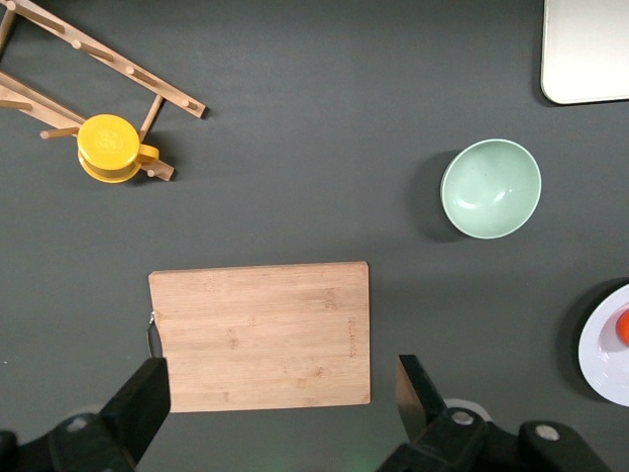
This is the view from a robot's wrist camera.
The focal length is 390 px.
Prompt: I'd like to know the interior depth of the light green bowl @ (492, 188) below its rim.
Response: about 39 mm

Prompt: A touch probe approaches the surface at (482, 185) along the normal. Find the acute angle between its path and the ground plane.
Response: about 84 deg

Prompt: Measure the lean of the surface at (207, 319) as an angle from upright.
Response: about 89 deg

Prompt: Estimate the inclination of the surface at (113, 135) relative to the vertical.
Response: about 60 deg

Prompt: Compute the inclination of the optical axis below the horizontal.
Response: about 78 deg

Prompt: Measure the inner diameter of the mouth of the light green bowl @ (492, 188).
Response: about 123 mm

